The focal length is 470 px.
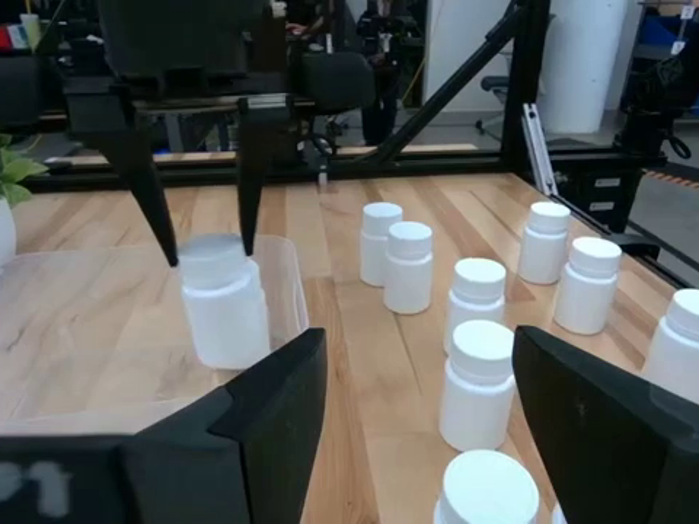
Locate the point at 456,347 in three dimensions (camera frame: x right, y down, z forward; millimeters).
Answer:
(58, 46, 250)

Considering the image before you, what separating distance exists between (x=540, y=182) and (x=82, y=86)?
0.612 meters

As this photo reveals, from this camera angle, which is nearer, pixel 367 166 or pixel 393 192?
pixel 393 192

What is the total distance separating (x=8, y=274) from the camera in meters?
0.317

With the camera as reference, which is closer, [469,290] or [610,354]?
[469,290]

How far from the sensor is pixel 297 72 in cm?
24.7

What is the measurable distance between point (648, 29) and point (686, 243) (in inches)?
104.75

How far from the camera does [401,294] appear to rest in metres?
0.391

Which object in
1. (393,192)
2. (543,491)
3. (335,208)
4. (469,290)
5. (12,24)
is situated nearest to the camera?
(543,491)

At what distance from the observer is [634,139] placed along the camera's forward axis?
78.1 cm

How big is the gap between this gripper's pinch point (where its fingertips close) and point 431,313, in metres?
0.297

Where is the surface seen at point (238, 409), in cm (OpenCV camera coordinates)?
(-1.6, 2.1, 6.8)

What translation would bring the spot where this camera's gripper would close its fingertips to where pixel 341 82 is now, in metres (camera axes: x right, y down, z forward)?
(-0.021, -0.111, 0.131)

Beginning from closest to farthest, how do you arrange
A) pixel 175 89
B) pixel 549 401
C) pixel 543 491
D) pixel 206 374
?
1. pixel 549 401
2. pixel 175 89
3. pixel 543 491
4. pixel 206 374

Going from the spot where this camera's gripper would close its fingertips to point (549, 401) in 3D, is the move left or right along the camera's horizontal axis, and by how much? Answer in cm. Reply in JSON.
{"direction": "right", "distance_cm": 1.9}

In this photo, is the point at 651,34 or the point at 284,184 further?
the point at 651,34

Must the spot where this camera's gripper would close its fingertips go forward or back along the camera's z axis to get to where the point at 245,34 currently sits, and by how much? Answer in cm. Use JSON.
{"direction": "forward", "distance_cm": 7.7}

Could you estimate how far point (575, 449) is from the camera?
7.5cm

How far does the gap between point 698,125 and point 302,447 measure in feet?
20.263

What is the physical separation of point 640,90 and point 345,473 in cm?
81.0

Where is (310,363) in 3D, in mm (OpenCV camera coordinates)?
(-7, 19, 89)

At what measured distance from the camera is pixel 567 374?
77 millimetres

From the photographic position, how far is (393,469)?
26.1 cm

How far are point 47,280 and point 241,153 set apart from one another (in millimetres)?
188

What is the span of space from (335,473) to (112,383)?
0.569 ft

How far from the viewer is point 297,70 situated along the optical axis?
0.809 ft

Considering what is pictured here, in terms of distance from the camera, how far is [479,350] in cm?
24.3
